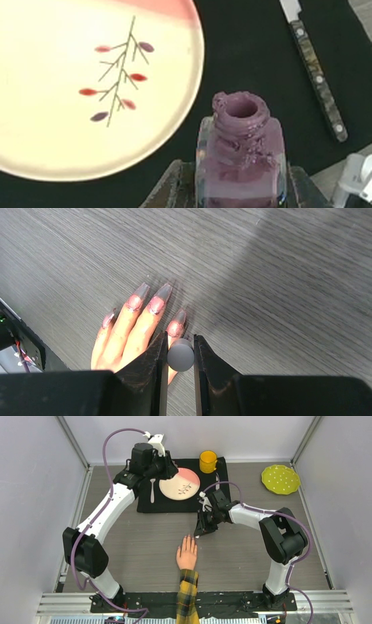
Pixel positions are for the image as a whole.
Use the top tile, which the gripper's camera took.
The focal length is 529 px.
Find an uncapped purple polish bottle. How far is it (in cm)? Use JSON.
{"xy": [243, 202], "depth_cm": 11.4}
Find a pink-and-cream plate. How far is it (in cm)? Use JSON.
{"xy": [55, 46], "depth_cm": 39.8}
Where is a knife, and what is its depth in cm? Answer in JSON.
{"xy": [297, 26], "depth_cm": 46.9}
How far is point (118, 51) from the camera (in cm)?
41.2
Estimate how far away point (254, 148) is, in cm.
11.8
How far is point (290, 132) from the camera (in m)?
0.446
